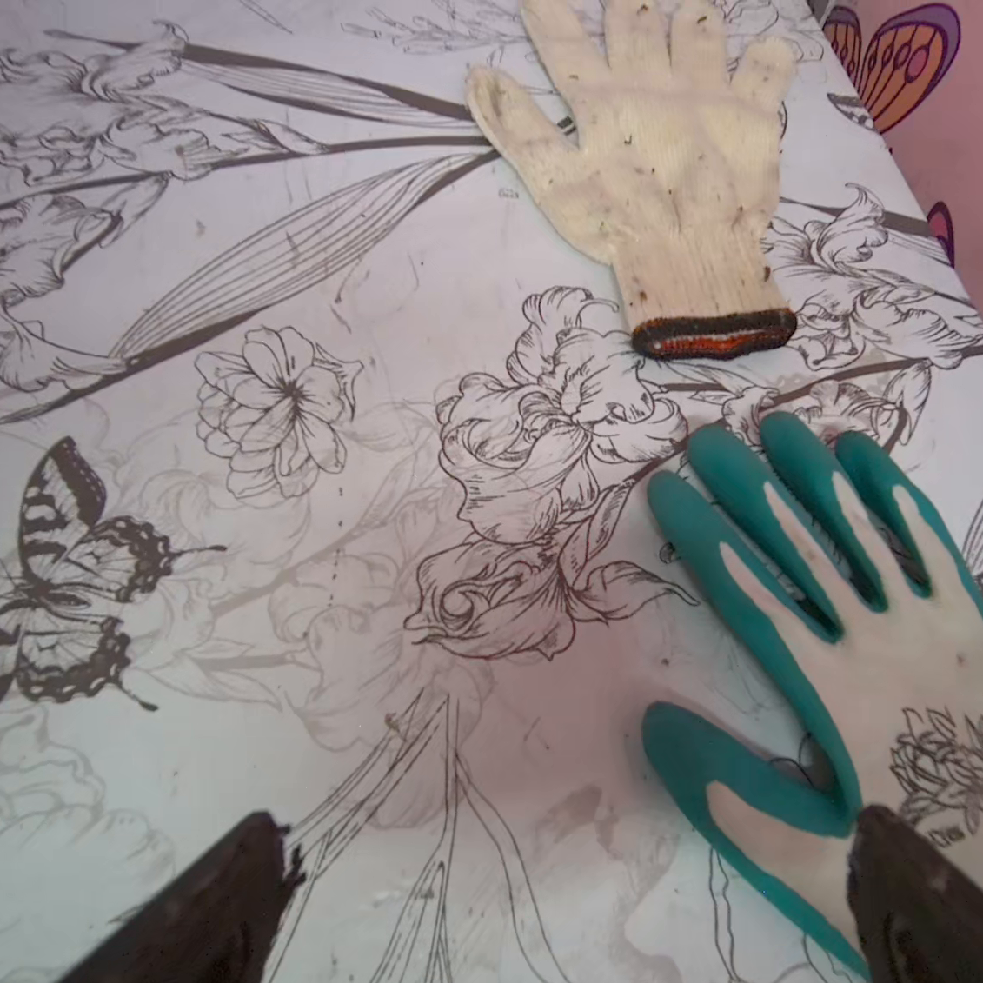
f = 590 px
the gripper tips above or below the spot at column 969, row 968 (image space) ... above
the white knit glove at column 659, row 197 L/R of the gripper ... right
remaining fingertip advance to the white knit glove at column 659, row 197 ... 22 centimetres
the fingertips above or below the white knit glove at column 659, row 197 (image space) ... below
